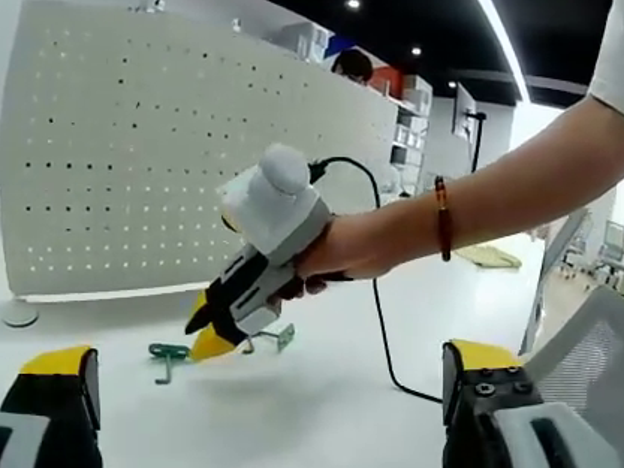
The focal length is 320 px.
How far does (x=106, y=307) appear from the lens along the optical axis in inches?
13.27

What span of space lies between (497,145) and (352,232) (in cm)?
607.1

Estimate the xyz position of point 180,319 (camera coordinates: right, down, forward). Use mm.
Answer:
(-164, 113, 369)

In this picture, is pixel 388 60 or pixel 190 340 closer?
pixel 190 340

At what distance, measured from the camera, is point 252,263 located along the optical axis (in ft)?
0.953

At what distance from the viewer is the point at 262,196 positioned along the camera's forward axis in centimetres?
22.2

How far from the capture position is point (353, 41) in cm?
384.0

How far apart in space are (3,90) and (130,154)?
18.2 cm

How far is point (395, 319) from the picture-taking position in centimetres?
48.9

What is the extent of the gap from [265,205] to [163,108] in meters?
0.222

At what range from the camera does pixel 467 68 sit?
449.2 centimetres

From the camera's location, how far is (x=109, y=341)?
11.16 inches

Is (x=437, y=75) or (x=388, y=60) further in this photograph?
(x=437, y=75)

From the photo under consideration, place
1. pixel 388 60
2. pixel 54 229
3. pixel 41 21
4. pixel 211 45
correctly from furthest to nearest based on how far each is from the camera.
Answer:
pixel 388 60
pixel 211 45
pixel 54 229
pixel 41 21

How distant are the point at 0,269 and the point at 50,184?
20.7 centimetres

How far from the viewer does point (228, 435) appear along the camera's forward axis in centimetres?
22.2

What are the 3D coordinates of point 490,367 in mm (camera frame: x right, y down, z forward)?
(64, 47, 91)

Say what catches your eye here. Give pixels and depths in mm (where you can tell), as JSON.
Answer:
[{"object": "pegboard", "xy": [153, 165], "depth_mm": 348}, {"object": "black cable", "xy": [380, 314]}, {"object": "mesh chair", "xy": [600, 359]}, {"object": "green hooks", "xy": [171, 356], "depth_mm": 292}]
